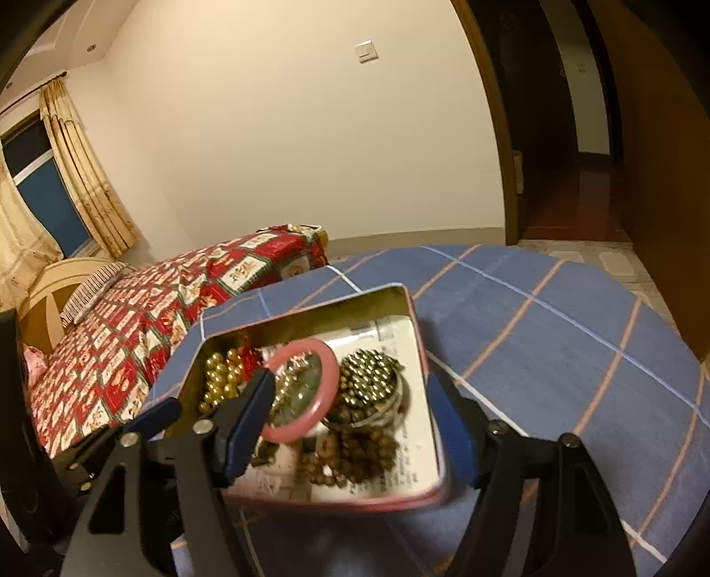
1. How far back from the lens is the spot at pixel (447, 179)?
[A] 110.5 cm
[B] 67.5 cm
A
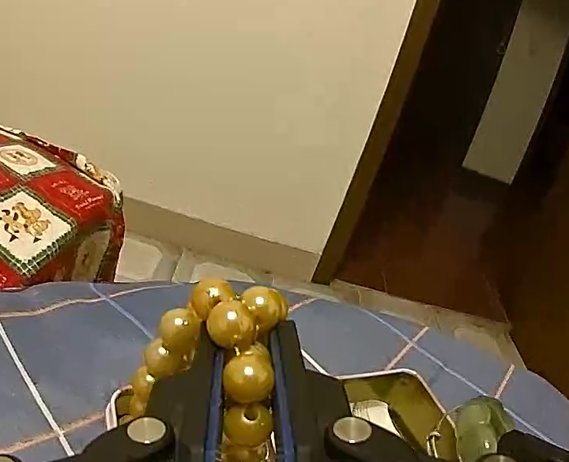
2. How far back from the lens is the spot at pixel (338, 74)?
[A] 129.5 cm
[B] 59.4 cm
A
